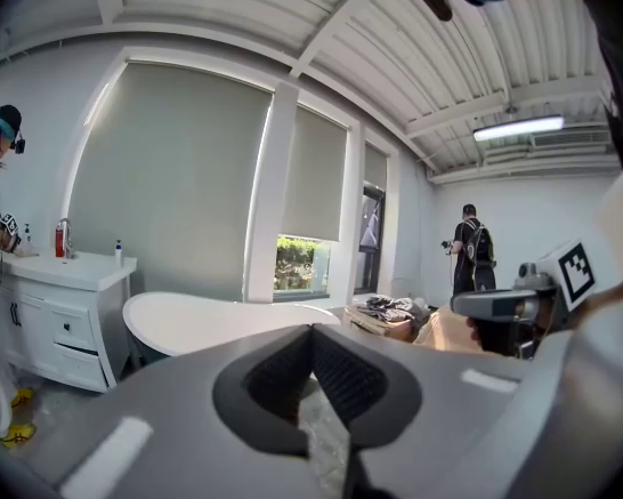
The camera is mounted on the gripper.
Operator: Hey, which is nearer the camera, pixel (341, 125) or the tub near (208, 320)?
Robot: the tub near (208, 320)
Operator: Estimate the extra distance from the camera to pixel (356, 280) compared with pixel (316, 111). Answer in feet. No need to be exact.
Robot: approximately 3 ft
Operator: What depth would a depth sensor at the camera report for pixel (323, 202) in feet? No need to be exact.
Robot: approximately 6 ft
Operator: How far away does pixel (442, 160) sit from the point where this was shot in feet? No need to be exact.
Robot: approximately 8 ft
